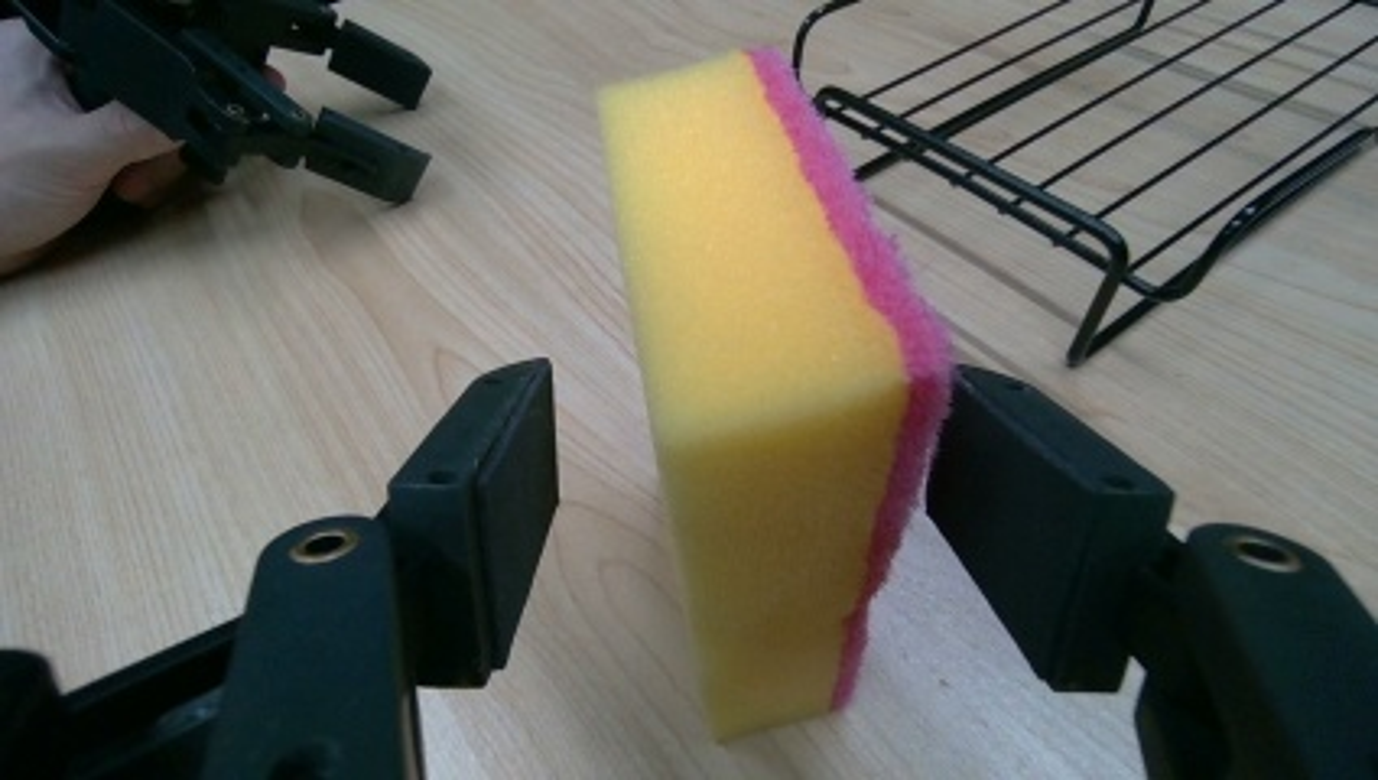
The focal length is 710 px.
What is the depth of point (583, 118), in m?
0.312
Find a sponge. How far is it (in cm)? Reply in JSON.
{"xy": [791, 339], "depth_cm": 6.9}
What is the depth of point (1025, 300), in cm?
21.8
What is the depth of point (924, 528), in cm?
17.3
